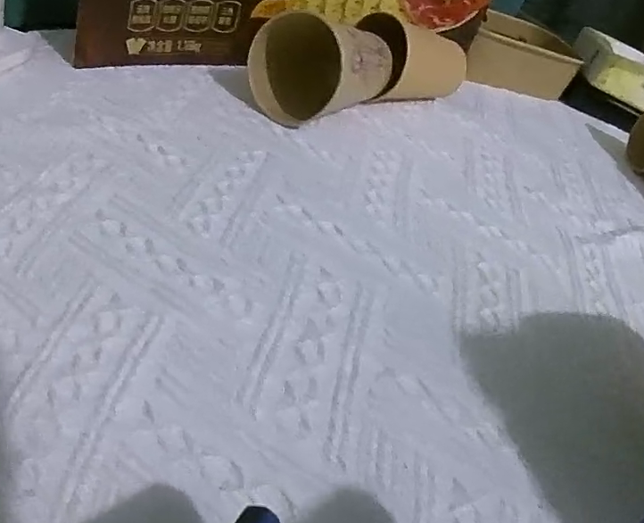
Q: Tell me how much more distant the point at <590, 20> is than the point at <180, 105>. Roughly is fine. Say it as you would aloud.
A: Eighty-seven centimetres
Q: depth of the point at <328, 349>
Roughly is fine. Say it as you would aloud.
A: Twenty-two centimetres
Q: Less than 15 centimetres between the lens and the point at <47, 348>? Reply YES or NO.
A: NO
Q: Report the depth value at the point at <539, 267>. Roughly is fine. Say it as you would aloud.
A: Thirty centimetres
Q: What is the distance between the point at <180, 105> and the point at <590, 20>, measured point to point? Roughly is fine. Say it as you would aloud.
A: One hundred twenty-seven centimetres
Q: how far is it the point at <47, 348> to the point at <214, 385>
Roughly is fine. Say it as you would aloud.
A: Seven centimetres
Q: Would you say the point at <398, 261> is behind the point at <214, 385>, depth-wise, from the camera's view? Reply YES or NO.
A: YES
